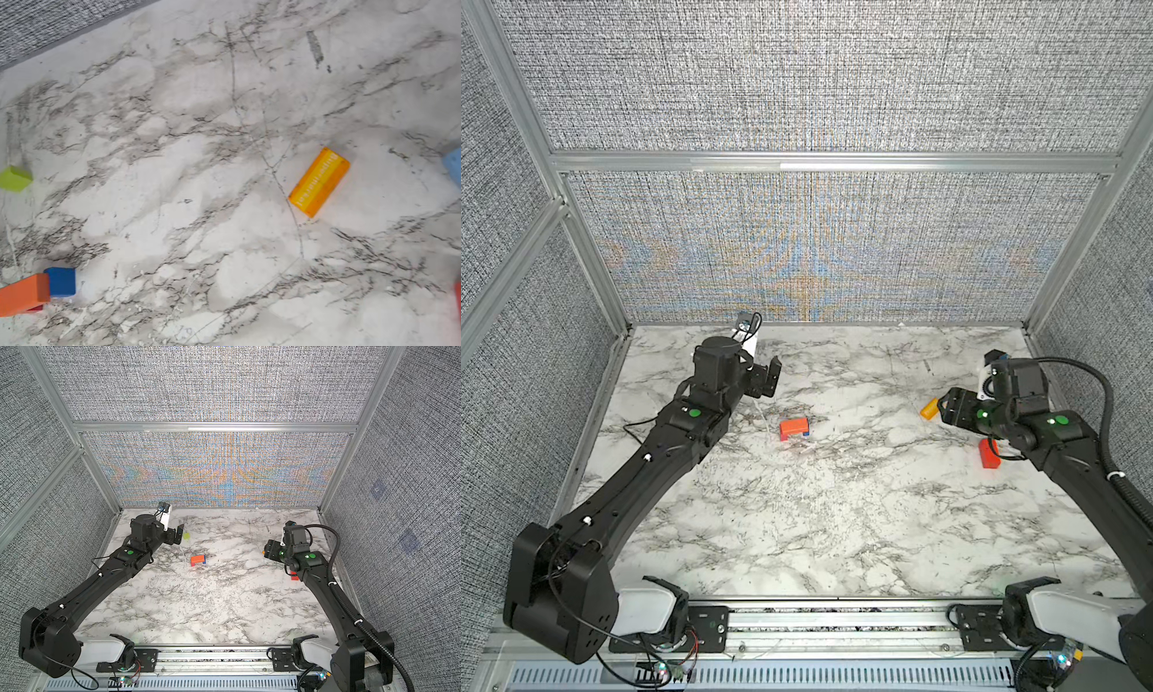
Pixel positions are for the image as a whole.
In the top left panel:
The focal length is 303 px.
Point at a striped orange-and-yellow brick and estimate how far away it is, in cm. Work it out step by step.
Position in the image: (319, 182)
Opposite edges: (299, 209), (339, 154)
Span in pixels = √((339 - 299)² + (209 - 154)²) = 68 px
True span ≈ 5.9 cm
Distance = focal length · true span / span in pixels = 303 · 5.9 / 68 = 26.3 cm
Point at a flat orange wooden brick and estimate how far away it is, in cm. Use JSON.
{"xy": [23, 295], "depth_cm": 32.7}
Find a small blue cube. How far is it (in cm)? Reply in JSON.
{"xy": [61, 281], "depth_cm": 34.8}
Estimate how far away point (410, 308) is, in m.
0.243
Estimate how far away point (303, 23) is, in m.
0.334
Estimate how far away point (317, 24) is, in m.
0.328
